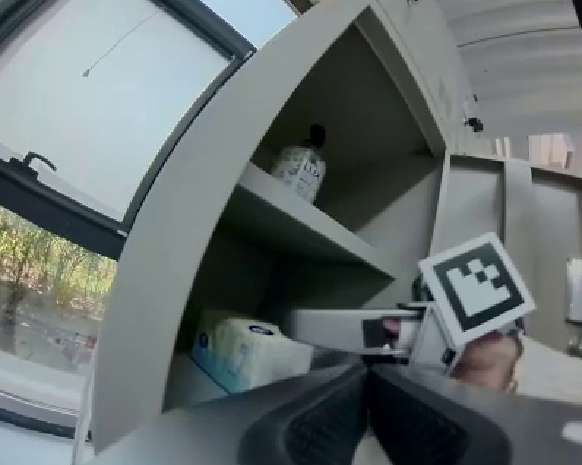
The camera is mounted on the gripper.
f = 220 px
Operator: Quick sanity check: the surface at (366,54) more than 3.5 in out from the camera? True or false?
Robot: True
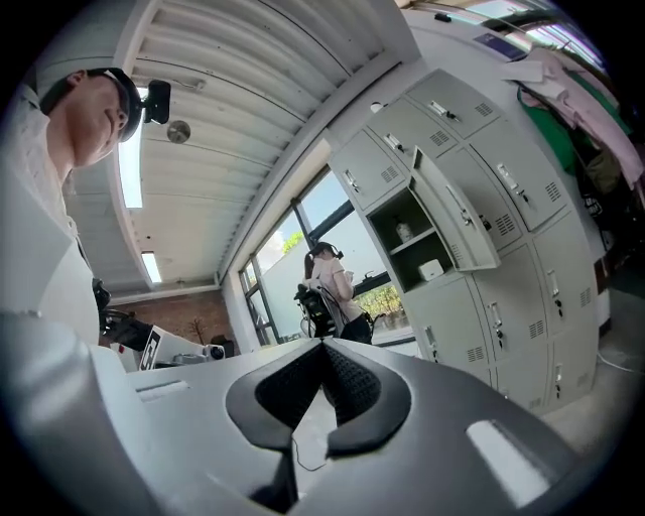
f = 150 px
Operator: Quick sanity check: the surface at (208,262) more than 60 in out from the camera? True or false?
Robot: True
